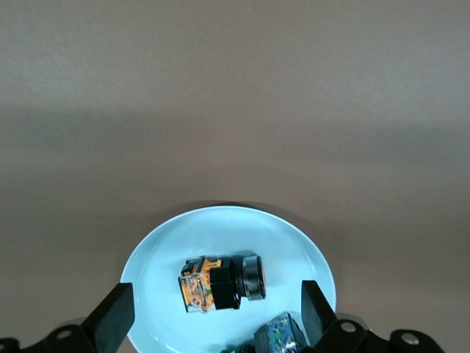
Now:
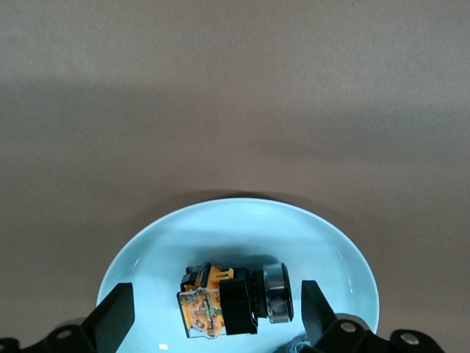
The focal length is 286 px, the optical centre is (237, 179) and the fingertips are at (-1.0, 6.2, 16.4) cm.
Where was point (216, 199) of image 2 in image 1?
[208, 207]
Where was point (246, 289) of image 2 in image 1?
[230, 274]
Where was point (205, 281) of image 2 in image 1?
[199, 269]
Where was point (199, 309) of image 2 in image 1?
[195, 290]
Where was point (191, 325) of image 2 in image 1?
[189, 302]
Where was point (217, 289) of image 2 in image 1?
[208, 274]
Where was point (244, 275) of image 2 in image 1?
[228, 264]
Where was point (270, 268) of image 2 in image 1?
[248, 259]
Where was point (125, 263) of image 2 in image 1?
[140, 256]
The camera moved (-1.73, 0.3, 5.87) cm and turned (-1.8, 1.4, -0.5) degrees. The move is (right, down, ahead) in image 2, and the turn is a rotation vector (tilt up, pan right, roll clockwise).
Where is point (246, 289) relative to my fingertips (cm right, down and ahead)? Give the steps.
Match in image 1: (230, 274)
Lens distortion: small
Corrected for the turn = (230, 274) rotated by (1.8, -1.4, 0.5) degrees = (222, 264)
Parallax in y = 264 - 289 = -25 px
Pixels from centre = 264 - 179 = 85 px
Depth = (focal length · move down - pixels from centre · move ahead) / parallax = (286 · 0.3 - 85 · 5.87) / (-25) = (85.8 - 498.95) / (-25) = -413.15 / (-25) = 16.5 cm
Right of the camera = (x - centre x) · depth / focal length = (246 - 237) · 16.5 / 286 = 0.5 cm
Down from the camera = (y - centre y) · depth / focal length = (289 - 179) · 16.5 / 286 = 6.3 cm
Offset = (right, down, depth) - fingertips = (0.5, 6.3, 16.5) - (-1.0, 6.2, 16.4) = (1.5, 0.1, 0.1) cm
Between the fingers? yes
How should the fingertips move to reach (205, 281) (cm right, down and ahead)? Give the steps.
Match in image 1: (199, 269)
Lens distortion: small
Corrected for the turn = (199, 269) rotated by (1.8, -1.4, 0.5) degrees = (192, 259)
Parallax in y = 259 - 281 = -22 px
Pixels from centre = 259 - 179 = 80 px
Depth = (focal length · move down - pixels from centre · move ahead) / parallax = (286 · 0.3 - 80 · 5.87) / (-22) = (85.8 - 469.6) / (-22) = -383.8 / (-22) = 17.4 cm
Right of the camera = (x - centre x) · depth / focal length = (205 - 237) · 17.4 / 286 = -1.9 cm
Down from the camera = (y - centre y) · depth / focal length = (281 - 179) · 17.4 / 286 = 6.2 cm
Offset = (right, down, depth) - fingertips = (-1.9, 6.2, 17.4) - (-1.0, 6.2, 16.4) = (-0.9, 0.0, 1.0) cm
Between the fingers? maybe
